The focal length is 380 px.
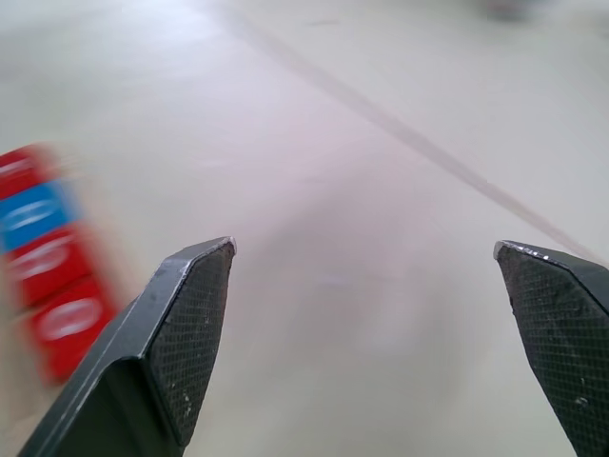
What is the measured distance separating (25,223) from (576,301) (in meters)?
0.20

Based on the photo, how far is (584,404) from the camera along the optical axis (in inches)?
2.64

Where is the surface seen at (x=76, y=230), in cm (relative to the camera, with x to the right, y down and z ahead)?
(-10.2, 0.1, 16.9)

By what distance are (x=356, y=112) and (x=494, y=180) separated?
0.296 ft

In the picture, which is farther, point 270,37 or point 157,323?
point 270,37

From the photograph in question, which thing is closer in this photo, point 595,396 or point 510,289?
point 595,396

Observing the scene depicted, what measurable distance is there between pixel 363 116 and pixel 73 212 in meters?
0.17

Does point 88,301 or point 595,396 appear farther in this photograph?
point 88,301

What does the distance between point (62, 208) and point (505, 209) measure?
0.714 feet

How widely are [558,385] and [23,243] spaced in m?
0.19

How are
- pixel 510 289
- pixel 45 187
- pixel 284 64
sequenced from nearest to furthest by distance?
pixel 510 289 → pixel 45 187 → pixel 284 64

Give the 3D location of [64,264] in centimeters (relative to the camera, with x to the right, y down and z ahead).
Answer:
(-9.9, 1.5, 15.5)

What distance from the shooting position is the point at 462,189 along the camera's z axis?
0.20 m

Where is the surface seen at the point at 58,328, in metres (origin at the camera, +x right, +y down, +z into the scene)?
(-0.090, 0.037, 0.138)

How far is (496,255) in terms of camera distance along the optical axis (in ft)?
0.33

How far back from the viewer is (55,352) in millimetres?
133

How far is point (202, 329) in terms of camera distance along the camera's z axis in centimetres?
7.8

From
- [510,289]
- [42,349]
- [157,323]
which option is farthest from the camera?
[42,349]

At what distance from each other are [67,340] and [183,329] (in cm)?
9.5

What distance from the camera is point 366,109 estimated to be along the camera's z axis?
23.7cm

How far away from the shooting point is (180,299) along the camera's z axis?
6.8cm

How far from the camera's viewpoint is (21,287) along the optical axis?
0.485 feet

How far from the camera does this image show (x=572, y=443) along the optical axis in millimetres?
69
